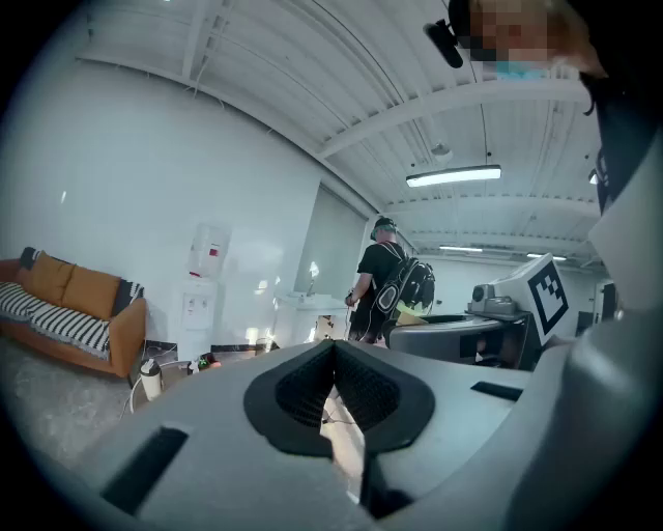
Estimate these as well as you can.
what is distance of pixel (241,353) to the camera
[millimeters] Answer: Roughly 1587 mm.
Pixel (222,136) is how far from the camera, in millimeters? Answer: Roughly 1223 mm.
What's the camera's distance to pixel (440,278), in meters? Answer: Roughly 4.46 m.
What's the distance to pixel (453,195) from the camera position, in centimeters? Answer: Roughly 218 cm.
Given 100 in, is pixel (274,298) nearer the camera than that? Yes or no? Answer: Yes.
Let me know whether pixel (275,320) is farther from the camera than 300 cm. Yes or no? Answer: No.
